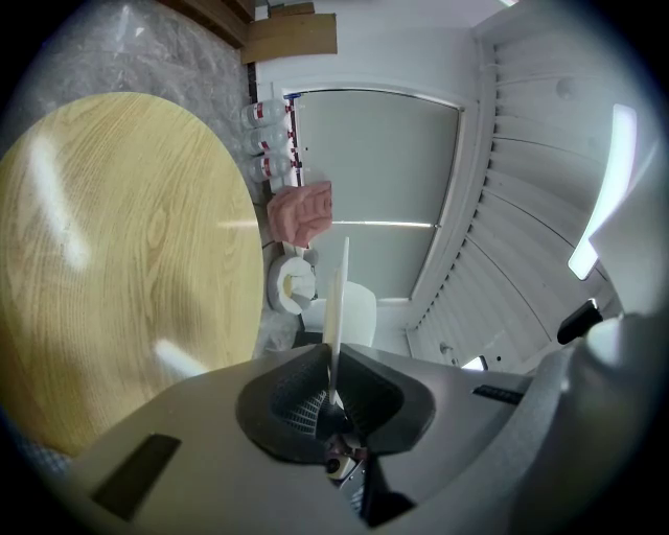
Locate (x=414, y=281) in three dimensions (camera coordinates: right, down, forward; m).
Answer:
(1.590, 0.259, 2.804)

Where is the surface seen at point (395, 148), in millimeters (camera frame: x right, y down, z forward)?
(773, -1439, 1550)

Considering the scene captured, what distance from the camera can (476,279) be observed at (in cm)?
170.6

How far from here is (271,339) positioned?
1.98m

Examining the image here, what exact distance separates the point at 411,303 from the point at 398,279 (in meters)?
0.69

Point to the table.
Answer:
(127, 250)

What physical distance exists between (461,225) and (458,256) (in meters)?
0.54

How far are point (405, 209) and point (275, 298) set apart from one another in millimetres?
2121

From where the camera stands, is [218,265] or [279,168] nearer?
[218,265]

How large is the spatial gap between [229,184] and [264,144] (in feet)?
4.92

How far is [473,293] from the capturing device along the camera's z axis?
1746mm

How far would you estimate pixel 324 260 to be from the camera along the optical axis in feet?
8.54

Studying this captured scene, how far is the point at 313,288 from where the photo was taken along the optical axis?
2511mm

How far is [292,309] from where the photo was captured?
6.775ft

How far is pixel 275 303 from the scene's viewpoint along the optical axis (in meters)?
1.94

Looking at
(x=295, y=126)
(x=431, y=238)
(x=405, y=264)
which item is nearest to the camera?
(x=295, y=126)

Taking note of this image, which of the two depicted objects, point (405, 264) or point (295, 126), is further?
point (405, 264)

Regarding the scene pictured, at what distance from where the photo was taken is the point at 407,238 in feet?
7.51
